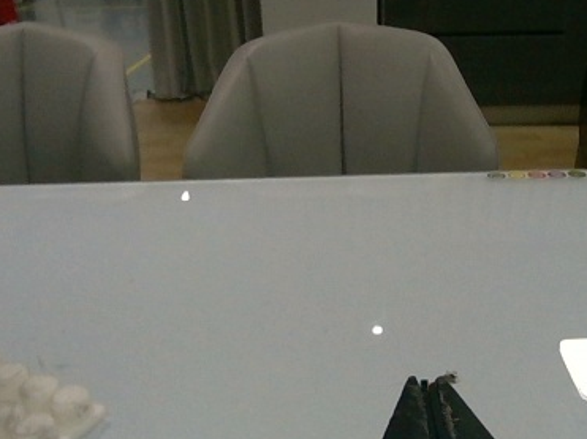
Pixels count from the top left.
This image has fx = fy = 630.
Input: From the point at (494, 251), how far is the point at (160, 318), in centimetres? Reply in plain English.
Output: A straight line from the point at (494, 251) to the point at (160, 318) would be 36.4 centimetres long.
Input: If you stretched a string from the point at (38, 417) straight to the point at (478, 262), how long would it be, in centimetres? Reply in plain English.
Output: The point at (478, 262) lies at a distance from the point at (38, 417) of about 44.8 centimetres.
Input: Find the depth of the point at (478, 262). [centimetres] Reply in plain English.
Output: The distance from the camera to the point at (478, 262) is 67.0 centimetres.
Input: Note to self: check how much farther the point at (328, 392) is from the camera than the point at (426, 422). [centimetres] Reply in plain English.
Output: Relative to the camera, the point at (328, 392) is deeper than the point at (426, 422) by 41.6 centimetres.
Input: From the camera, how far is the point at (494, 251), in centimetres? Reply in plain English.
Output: The camera is separated from the point at (494, 251) by 68.9 centimetres.
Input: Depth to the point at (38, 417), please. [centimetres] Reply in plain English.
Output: The point at (38, 417) lies at roughly 44.2 centimetres from the camera.
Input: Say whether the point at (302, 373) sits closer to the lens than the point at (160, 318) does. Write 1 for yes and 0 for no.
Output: 1
